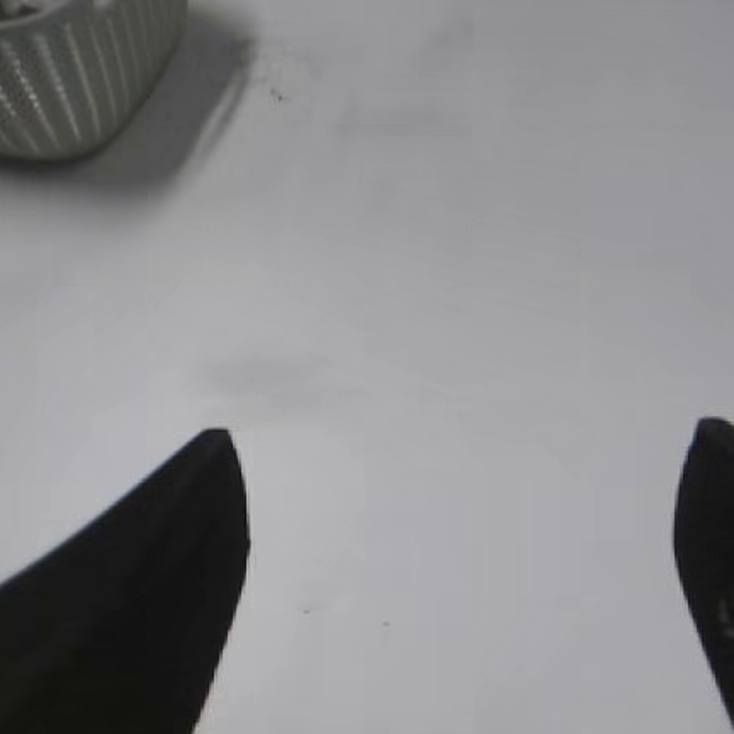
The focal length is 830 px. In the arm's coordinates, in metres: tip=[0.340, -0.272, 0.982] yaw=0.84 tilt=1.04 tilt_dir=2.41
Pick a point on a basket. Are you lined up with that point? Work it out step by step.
Basket: pixel (46, 60)
Spot straight below the gripper: (459, 724)
Gap right in the image ≈ -0.164 m
Gap up in the image ≈ 0.233 m
Image right, in the arm's axes = (cos(yaw), sin(yaw)) = (cos(0.84), sin(0.84)) = (0.667, 0.745)
Image up, in the arm's axes = (-sin(yaw), cos(yaw)) = (-0.745, 0.667)
Move = gap right · image right + gap up · image up = -0.164 · (0.667, 0.745) + 0.233 · (-0.745, 0.667) = (-0.283, 0.033) m
Goal = tip + move = (0.340, -0.272) + (-0.283, 0.033) = (0.057, -0.239) m
Length of the move = √((-0.283)² + 0.033²) = 0.285 m
Lined up (within 0.02 m)? 0.285 ≥ 0.02, so no
